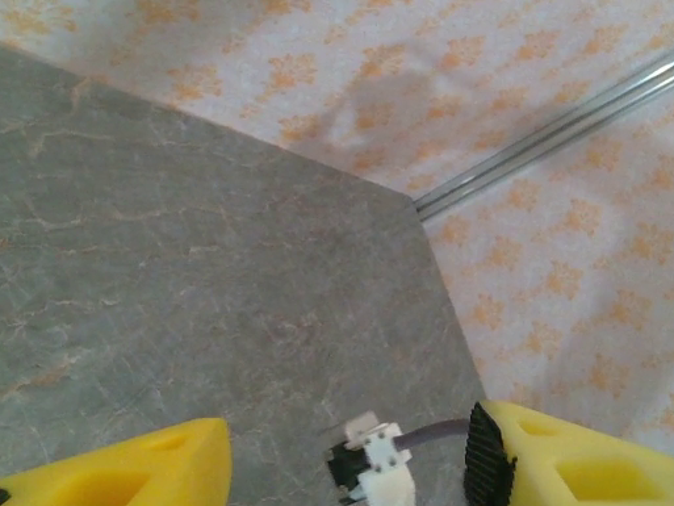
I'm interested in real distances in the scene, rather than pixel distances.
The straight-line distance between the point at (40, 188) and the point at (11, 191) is 1.9 cm.
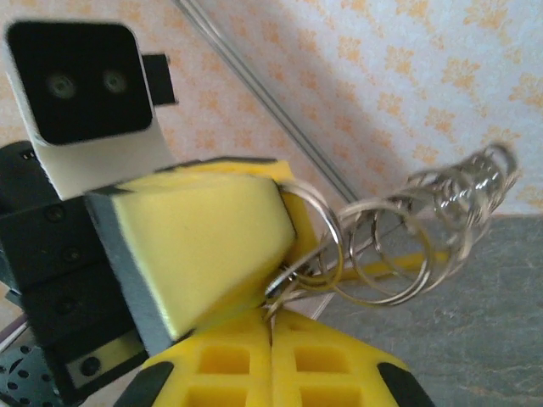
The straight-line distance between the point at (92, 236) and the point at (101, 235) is 2.1 cm.
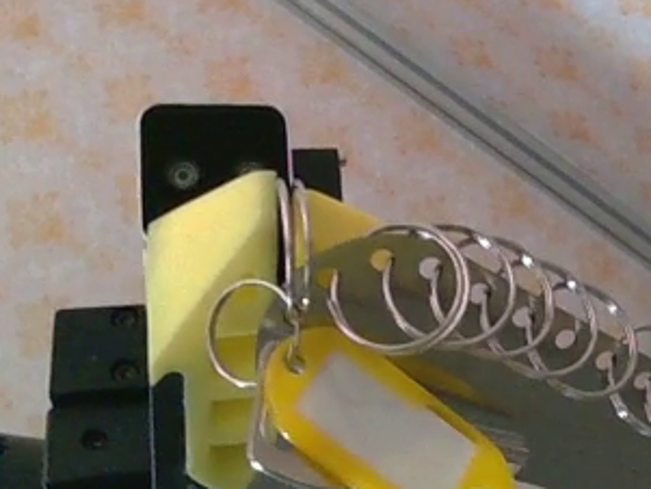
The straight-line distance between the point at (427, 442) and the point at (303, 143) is 71.7 cm.
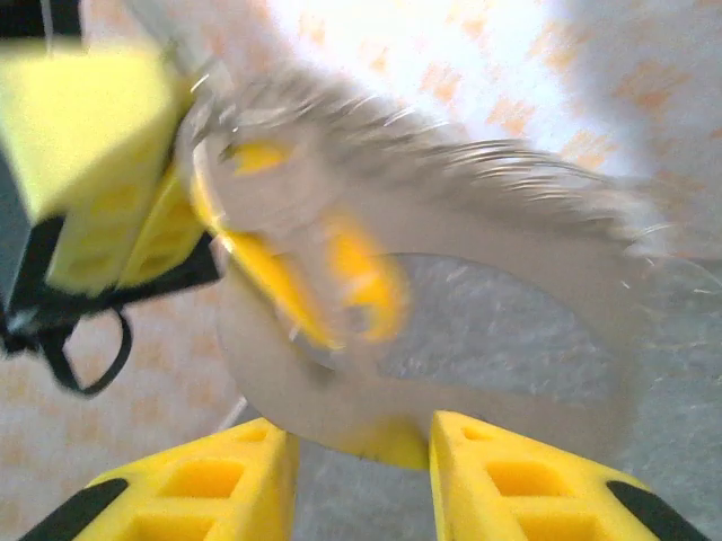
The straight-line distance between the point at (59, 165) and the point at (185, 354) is 77.1 cm.
